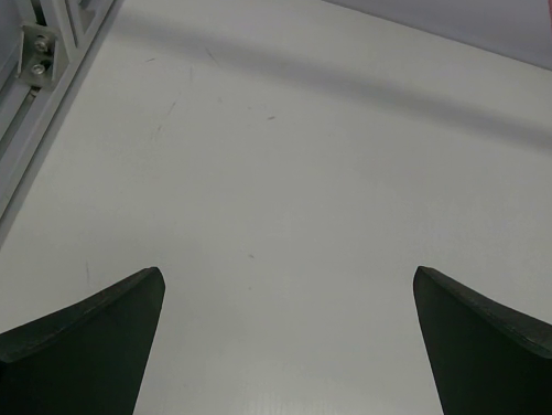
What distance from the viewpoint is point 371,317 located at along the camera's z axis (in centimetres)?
42.5

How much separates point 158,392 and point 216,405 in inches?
1.95

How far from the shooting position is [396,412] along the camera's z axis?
1.257 ft

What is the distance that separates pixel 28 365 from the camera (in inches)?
2.98

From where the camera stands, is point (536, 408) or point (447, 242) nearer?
point (536, 408)

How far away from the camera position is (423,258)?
47.1 cm

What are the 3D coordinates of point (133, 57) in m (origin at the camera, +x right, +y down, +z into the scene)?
(-0.169, -0.177, 0.526)

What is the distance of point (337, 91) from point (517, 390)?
53.0cm

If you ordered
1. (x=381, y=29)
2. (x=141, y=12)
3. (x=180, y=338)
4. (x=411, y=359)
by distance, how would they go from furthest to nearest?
(x=381, y=29)
(x=141, y=12)
(x=411, y=359)
(x=180, y=338)

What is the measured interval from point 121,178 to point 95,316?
366 mm

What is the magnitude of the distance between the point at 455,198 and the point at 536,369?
1.598 ft

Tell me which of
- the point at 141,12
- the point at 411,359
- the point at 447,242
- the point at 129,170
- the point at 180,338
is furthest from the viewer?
the point at 141,12

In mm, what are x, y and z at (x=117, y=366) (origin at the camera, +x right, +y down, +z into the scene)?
(-41, 41, 112)

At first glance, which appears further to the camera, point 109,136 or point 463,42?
point 463,42

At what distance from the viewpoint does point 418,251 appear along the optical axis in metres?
0.475

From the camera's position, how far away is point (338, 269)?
44.3cm

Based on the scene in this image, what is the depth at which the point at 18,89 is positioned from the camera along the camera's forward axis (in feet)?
1.405

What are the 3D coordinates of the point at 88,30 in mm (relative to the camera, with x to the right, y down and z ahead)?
(-203, -191, 481)

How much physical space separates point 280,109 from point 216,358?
0.993 feet

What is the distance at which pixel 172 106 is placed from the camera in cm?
50.3

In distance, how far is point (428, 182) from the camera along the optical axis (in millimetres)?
529

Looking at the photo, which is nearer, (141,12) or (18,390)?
(18,390)

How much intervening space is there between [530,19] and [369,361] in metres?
0.618
